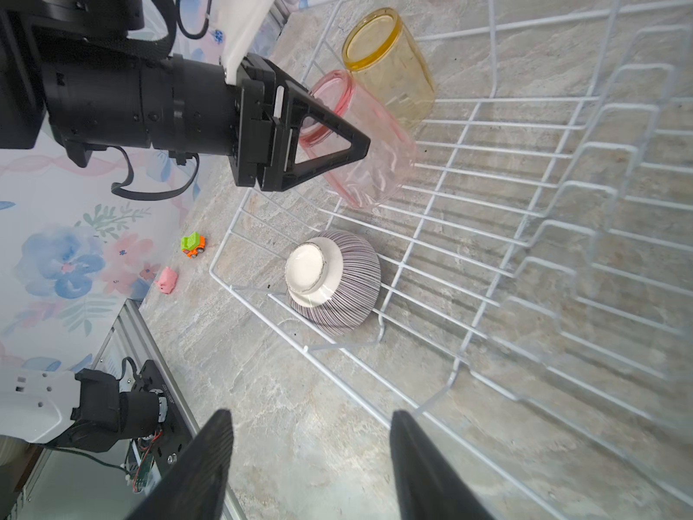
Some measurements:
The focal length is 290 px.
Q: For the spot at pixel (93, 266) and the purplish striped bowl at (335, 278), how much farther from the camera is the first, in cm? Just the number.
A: 27.6
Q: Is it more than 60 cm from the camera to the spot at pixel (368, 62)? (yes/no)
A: no
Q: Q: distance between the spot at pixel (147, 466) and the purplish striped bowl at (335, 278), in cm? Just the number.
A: 43.4
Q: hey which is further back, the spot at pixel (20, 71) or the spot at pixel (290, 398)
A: spot at pixel (290, 398)
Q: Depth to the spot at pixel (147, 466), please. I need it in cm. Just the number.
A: 41.7
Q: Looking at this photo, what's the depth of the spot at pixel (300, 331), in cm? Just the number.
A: 36.5
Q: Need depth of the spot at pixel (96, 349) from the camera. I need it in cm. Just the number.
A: 61.6
